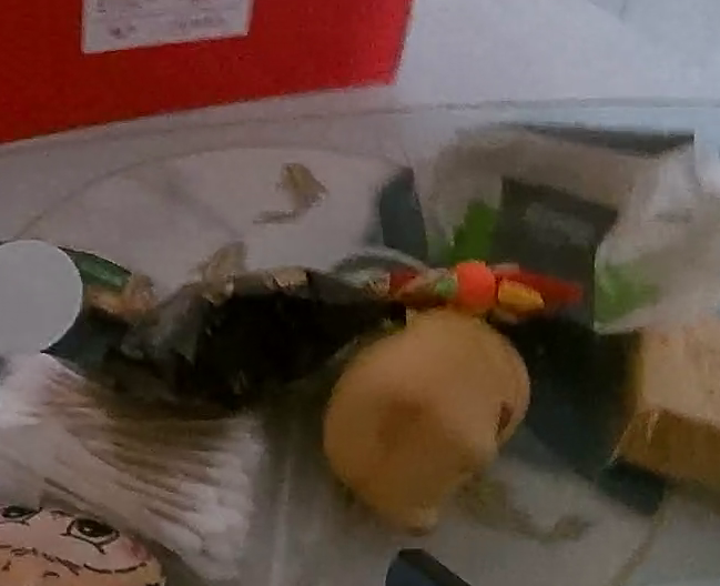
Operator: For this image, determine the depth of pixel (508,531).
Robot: 0.229 m or so.
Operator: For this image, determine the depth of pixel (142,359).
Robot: 0.215 m or so.
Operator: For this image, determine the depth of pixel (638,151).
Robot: 0.255 m or so.
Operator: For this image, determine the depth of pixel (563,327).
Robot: 0.291 m or so.
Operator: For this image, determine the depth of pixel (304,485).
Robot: 0.226 m or so.
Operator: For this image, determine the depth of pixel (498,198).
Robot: 0.281 m or so.
